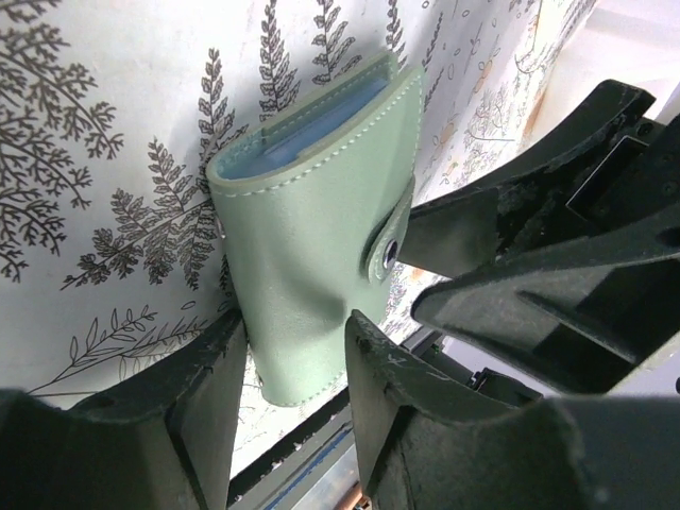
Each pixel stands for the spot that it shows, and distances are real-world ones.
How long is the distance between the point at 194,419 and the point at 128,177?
0.153ft

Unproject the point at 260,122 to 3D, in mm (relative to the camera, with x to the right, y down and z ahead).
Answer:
(-19, -32, 109)

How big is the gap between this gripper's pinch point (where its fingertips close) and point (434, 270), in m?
0.082

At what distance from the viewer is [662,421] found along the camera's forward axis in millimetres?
35

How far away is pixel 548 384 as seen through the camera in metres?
0.171

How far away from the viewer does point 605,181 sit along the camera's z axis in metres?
0.201

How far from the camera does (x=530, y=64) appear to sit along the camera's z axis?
29.7cm

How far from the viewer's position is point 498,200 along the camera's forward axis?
19.2 centimetres

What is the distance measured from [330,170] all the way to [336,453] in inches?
15.94

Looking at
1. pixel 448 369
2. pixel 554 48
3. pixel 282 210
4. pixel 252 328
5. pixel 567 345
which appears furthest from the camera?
pixel 448 369

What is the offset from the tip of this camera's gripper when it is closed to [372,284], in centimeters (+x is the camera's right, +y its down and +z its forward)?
(2.6, -1.0, 0.8)

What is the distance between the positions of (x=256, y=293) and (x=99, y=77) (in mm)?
66

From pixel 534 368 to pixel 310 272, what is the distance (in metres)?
0.099

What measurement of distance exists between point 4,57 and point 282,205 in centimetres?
5.6

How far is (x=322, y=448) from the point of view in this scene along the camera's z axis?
0.395 meters

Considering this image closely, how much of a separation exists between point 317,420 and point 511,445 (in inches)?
12.47

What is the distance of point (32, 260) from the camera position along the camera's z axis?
2.97 inches

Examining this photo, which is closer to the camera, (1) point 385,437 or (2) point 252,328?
(1) point 385,437

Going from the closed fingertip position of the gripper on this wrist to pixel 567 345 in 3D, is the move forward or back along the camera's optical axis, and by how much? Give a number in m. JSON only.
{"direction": "forward", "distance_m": 0.026}

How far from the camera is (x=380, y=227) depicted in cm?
14.4

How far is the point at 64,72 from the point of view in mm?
65

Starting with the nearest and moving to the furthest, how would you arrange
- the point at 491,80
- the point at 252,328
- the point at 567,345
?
the point at 252,328
the point at 567,345
the point at 491,80

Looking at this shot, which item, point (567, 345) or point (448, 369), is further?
point (448, 369)

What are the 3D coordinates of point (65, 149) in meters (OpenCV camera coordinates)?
(-0.045, -0.017, 0.071)

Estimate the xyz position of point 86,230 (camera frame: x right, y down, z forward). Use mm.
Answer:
(-48, -5, 82)

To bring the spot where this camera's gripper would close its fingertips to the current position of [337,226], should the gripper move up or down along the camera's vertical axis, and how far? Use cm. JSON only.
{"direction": "up", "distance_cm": 2.8}
